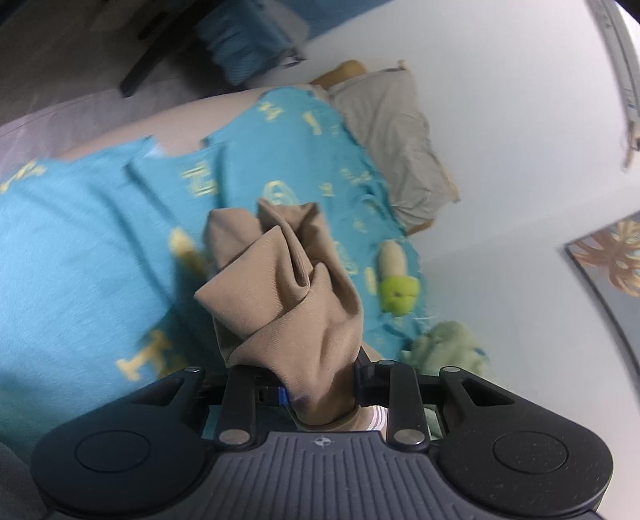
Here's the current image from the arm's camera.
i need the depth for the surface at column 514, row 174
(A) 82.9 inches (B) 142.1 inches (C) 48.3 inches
(C) 48.3 inches
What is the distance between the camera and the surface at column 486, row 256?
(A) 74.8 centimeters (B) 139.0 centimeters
(B) 139.0 centimeters
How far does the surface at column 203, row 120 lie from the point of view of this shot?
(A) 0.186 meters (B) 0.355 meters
(B) 0.355 meters
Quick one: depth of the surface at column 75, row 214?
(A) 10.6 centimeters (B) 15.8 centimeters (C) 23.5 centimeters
(B) 15.8 centimeters
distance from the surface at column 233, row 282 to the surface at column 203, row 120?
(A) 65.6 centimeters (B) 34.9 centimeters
(B) 34.9 centimeters
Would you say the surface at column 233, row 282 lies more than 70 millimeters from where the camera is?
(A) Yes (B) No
(A) Yes
